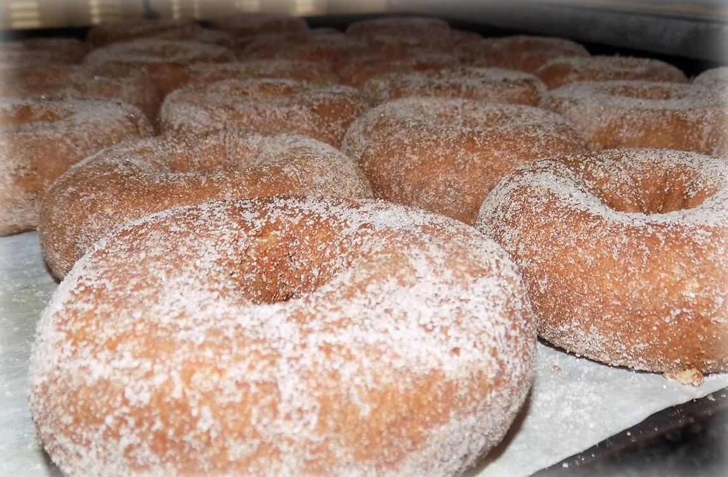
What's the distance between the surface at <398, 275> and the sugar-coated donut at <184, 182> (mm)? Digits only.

78

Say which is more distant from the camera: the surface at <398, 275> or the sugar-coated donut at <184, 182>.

sugar-coated donut at <184, 182>

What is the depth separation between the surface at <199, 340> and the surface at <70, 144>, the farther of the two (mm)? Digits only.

109

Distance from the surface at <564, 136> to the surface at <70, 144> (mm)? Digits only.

152

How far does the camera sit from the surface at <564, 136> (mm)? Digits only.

292

